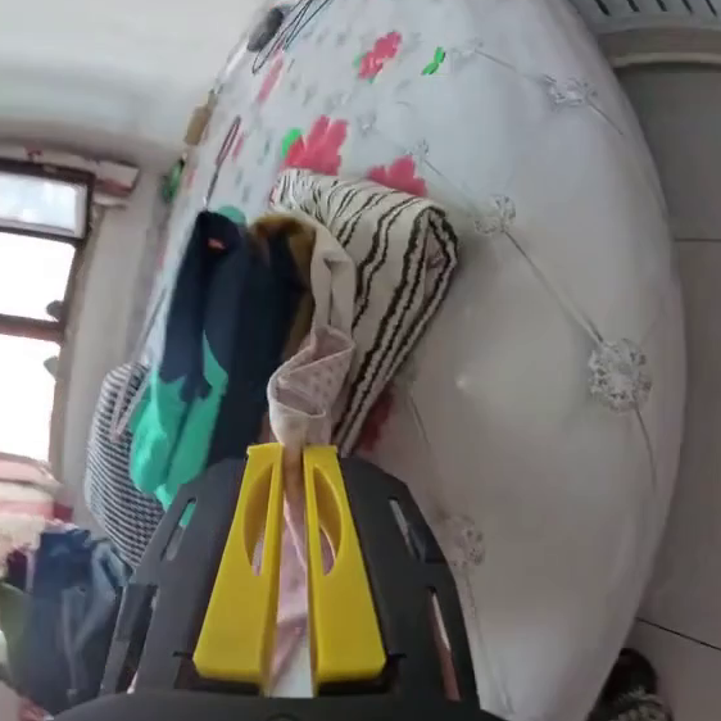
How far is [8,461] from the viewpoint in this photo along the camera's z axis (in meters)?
1.515

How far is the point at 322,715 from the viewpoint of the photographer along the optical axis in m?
0.035

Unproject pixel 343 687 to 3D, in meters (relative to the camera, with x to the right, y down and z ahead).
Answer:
(0.000, 0.057, 0.047)

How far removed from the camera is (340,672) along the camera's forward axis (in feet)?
0.155

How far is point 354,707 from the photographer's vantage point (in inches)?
1.45

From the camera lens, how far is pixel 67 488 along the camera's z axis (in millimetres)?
1715

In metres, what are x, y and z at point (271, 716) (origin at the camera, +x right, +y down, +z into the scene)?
(-0.010, 0.049, 0.033)

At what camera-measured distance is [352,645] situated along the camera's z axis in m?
0.052

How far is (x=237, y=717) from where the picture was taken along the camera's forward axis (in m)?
0.031

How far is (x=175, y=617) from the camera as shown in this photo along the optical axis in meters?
0.050

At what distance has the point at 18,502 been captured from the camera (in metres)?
1.468
